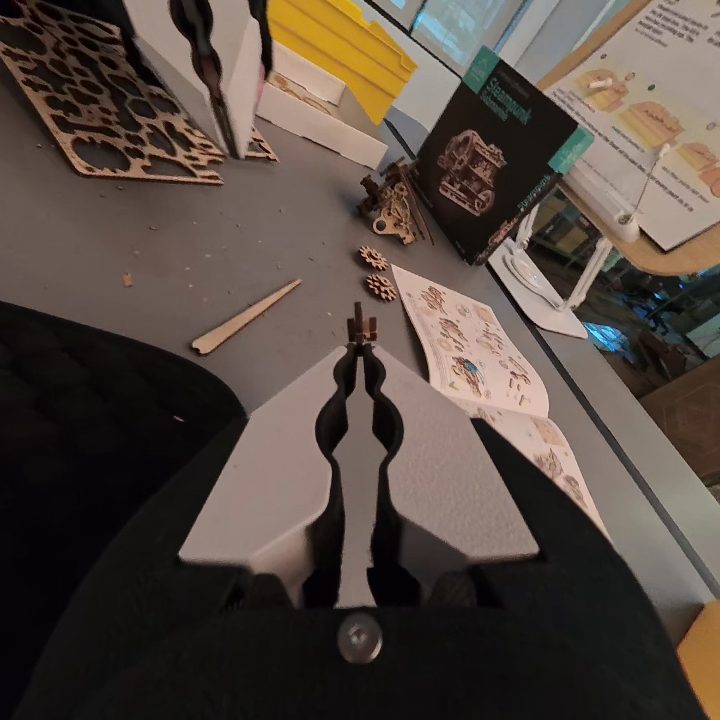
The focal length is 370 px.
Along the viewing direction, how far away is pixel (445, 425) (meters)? Maybe 0.092 m.
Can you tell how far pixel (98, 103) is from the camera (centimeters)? Looks like 26.6 cm.
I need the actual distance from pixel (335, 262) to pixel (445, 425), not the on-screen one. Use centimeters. About 24.6 cm.
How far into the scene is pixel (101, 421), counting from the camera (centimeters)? Roughly 13.0 cm.
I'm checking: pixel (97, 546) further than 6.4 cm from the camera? Yes.
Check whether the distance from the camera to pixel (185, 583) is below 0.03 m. No.
